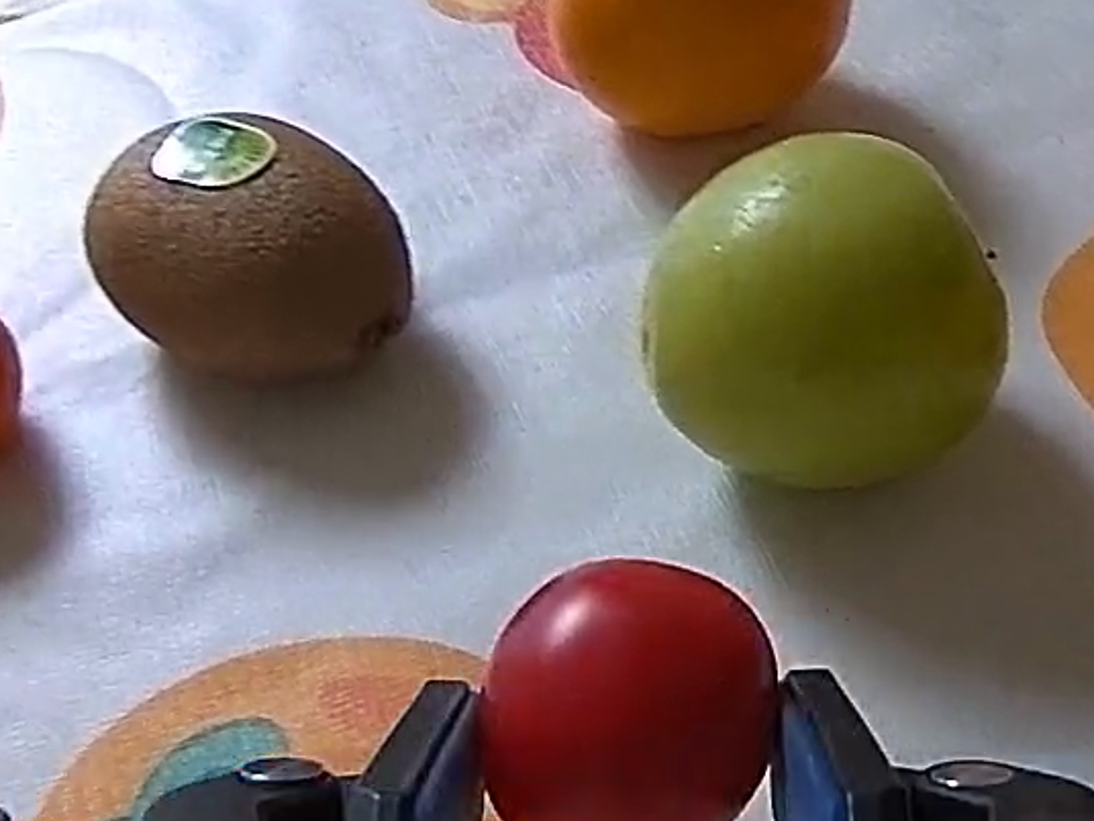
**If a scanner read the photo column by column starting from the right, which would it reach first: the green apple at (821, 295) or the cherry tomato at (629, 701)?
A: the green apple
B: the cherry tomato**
A

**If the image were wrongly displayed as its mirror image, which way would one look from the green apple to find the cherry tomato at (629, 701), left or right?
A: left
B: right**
B

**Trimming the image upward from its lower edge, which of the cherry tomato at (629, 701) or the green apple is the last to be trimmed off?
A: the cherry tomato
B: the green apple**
B

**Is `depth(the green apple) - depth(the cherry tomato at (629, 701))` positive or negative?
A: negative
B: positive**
B

